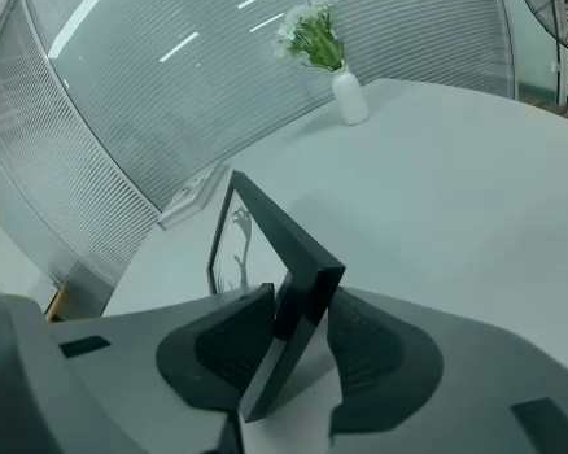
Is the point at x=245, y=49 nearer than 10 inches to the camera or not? no
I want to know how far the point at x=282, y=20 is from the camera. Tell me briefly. In camera coordinates, the point at x=282, y=20 has a depth of 17.2 inches.
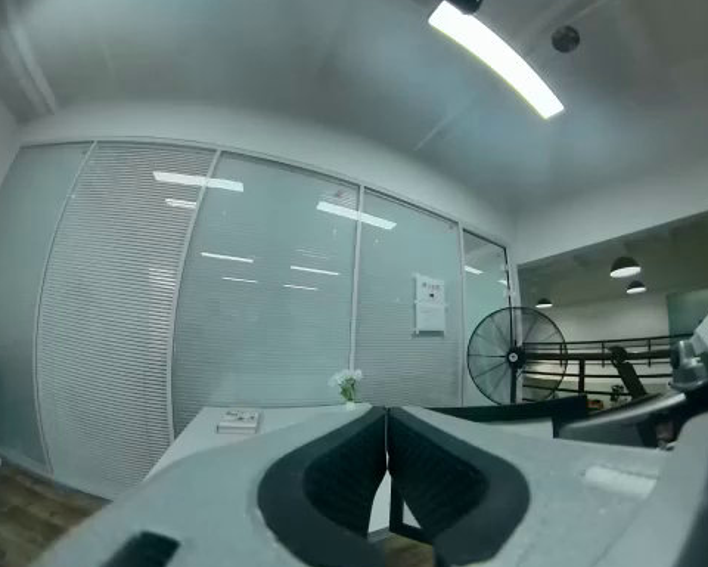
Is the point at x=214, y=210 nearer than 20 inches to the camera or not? no
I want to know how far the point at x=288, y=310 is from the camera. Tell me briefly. In camera coordinates, the point at x=288, y=310 has a depth of 52.8 inches.
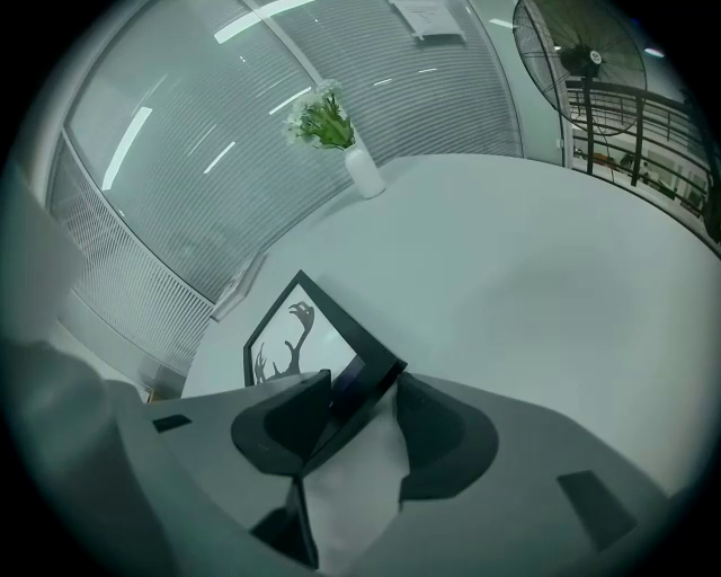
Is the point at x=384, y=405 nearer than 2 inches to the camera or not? no
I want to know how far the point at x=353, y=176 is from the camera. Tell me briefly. In camera coordinates, the point at x=353, y=176 has a depth of 13.3 inches.
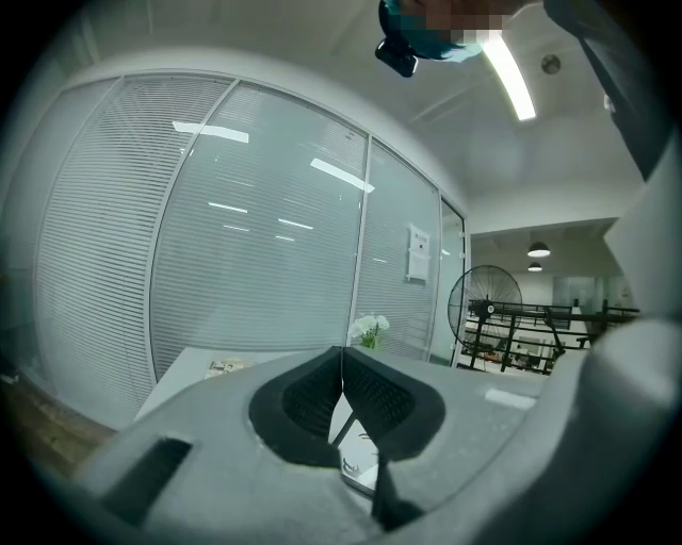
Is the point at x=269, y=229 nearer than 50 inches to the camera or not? yes
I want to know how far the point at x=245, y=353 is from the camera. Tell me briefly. In camera coordinates, the point at x=245, y=353 has a depth of 25.6 inches.
